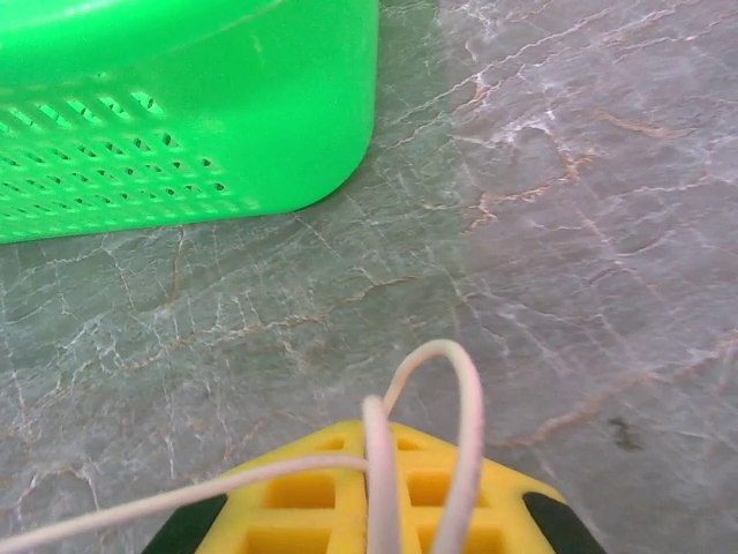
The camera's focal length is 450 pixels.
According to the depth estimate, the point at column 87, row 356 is 15 centimeters from the camera.
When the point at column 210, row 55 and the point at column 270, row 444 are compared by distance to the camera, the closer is the point at column 210, row 55.
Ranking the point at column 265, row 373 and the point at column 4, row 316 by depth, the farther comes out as the point at column 4, row 316.
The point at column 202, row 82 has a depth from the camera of 8 centimeters.
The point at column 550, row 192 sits 14 centimeters from the camera.
